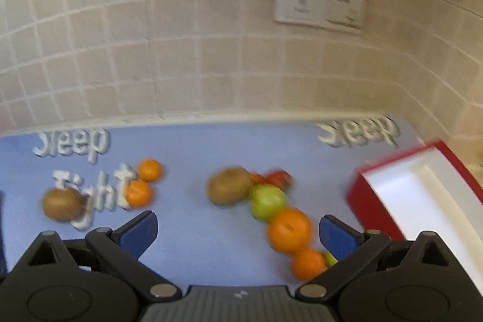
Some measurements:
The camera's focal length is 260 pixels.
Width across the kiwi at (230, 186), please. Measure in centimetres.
6.8
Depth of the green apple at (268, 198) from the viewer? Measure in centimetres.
34.2
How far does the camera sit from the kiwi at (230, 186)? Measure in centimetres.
35.9
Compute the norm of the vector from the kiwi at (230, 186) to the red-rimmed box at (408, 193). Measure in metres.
0.312
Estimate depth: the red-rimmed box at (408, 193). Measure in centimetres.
37.8
